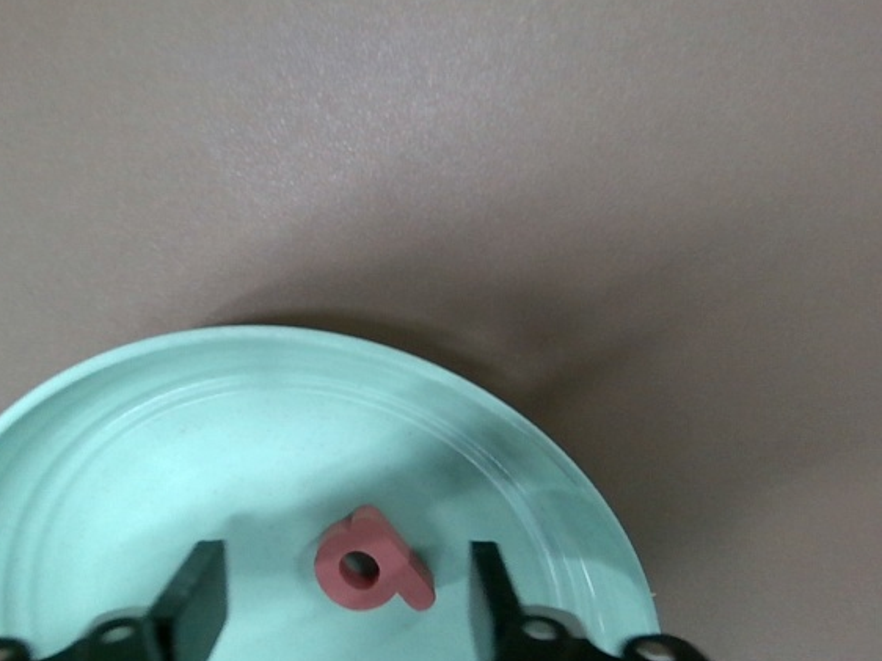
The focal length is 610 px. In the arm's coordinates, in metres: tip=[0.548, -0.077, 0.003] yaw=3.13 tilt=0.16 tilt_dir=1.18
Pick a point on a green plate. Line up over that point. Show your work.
Green plate: at (113, 457)
Where the gripper would land: (346, 568)
Offset right in the picture ≈ -0.063 m
Offset up in the picture ≈ 0.029 m
Picture right, in the arm's axes = (cos(yaw), sin(yaw)) = (cos(3.13), sin(3.13)) = (-1.000, 0.012)
Picture up, in the arm's axes = (-sin(yaw), cos(yaw)) = (-0.012, -1.000)
Move = offset right * picture right + offset up * picture up = -0.063 * (-1.000, 0.012) + 0.029 * (-0.012, -1.000) = (0.063, -0.030) m
Target = tip + move = (0.548, -0.077) + (0.063, -0.030) = (0.611, -0.107) m
Length of the move = sqrt(0.063^2 + (-0.030)^2) = 0.070 m
Lined up before the move (within 0.02 m)? 0.070 >= 0.02, so no
